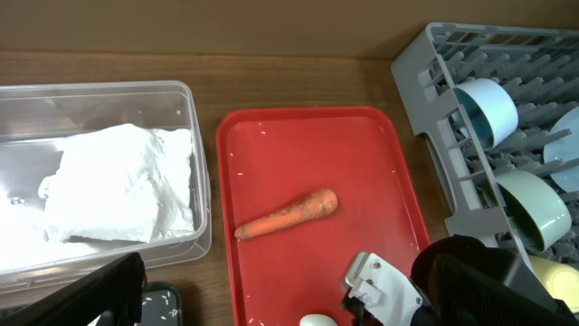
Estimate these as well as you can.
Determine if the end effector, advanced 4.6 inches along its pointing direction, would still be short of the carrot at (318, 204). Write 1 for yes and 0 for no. 1
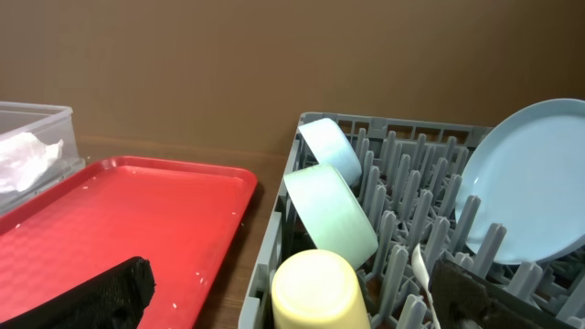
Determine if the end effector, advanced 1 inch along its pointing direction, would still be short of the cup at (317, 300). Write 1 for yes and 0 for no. 1
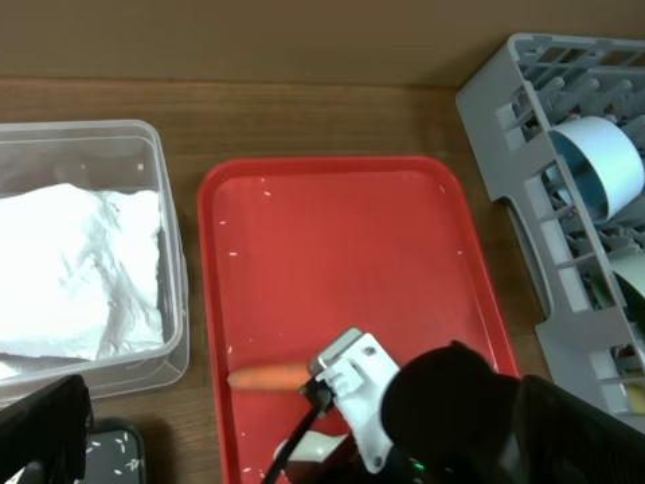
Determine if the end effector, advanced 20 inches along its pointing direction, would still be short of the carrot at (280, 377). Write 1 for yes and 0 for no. 0
